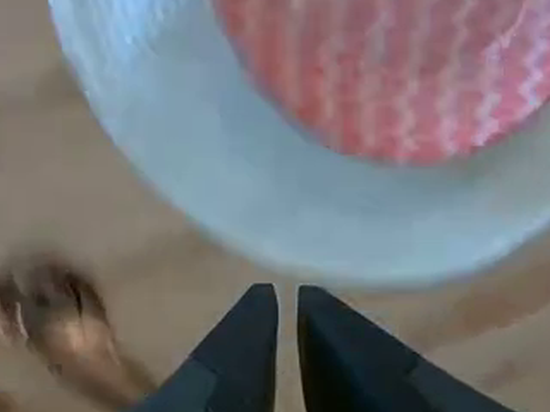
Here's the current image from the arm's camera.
The point at (421, 47) lies at roughly 27.8 cm from the camera.
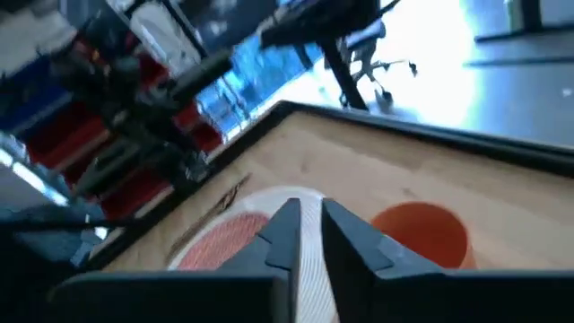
The point at (211, 191) lies at roughly 72.6 cm from the camera.
